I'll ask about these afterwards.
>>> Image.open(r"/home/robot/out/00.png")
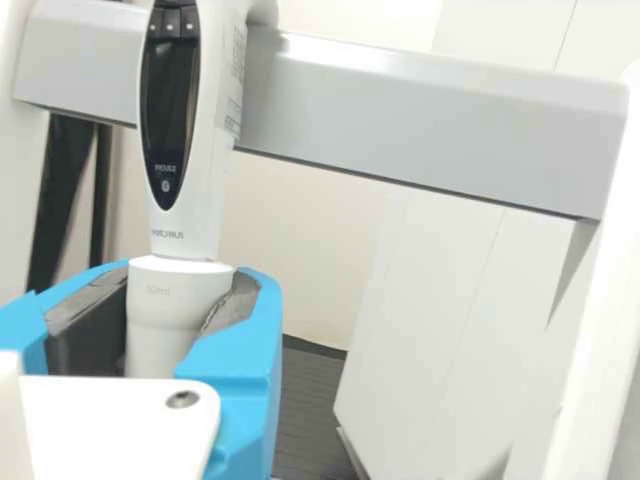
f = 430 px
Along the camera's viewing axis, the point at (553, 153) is 6.5 inches out.
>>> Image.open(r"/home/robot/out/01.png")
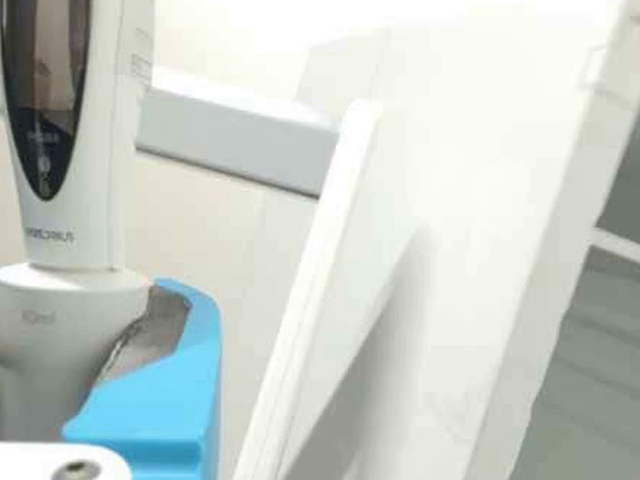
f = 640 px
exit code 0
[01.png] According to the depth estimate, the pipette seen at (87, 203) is 4.2 inches from the camera.
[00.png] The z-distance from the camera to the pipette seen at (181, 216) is 4.4 inches.
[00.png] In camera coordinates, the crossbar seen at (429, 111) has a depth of 6.7 inches.
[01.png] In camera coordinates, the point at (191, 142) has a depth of 14.9 inches.
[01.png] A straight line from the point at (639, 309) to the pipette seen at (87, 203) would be 20.5 inches long.
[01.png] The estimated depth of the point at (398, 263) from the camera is 16.5 inches.
